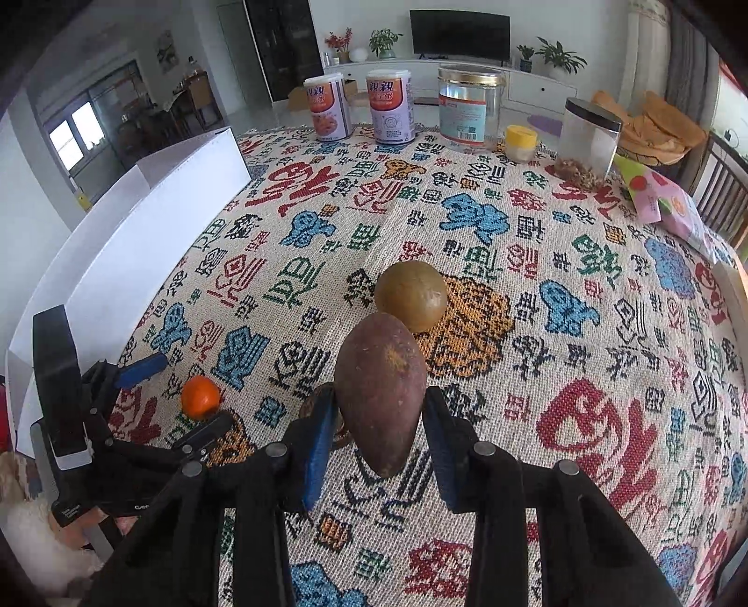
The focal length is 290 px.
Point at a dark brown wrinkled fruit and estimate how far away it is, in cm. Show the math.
Pixel: (380, 367)
Edge pixels: (334, 383), (421, 404)
Apparent size = sqrt((421 - 334)^2 + (404 - 383)^2) = 89 px
True size ≈ 3.4 cm
Distance = focal length * true size / apparent size = 290 * 3.4 / 89 = 11.1 cm
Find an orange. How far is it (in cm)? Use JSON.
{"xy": [201, 397], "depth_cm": 17.6}
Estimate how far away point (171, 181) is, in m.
0.25
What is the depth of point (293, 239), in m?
0.28
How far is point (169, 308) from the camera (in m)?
0.26
